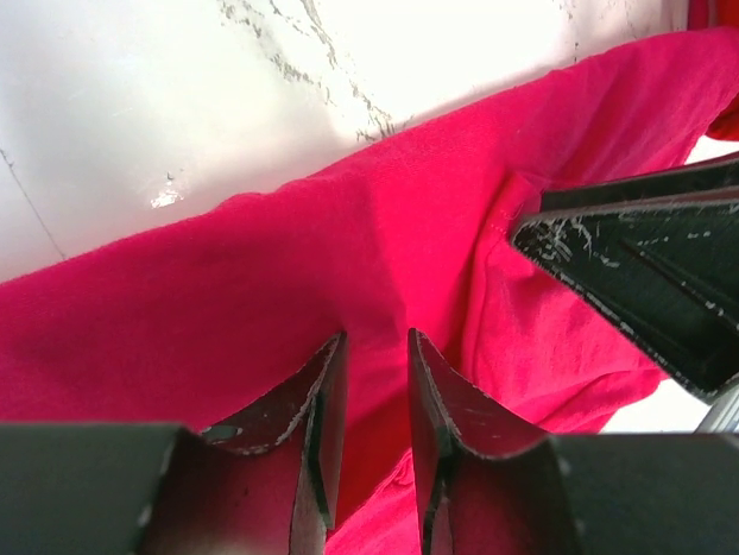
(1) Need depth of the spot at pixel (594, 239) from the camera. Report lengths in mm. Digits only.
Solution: 152
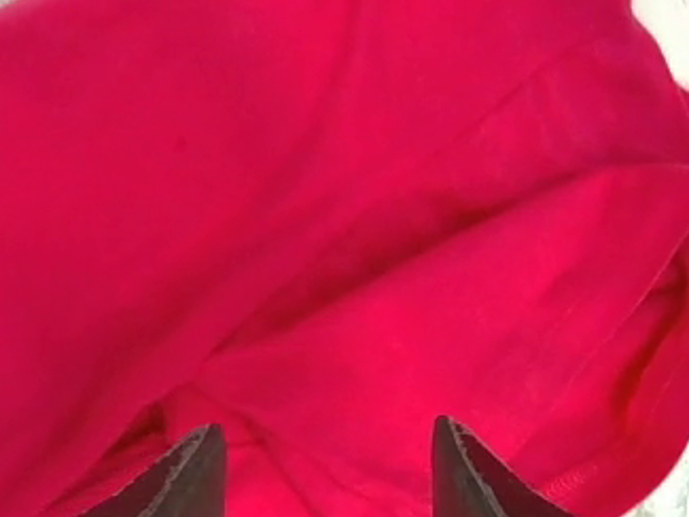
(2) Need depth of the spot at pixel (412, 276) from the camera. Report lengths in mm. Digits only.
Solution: 252
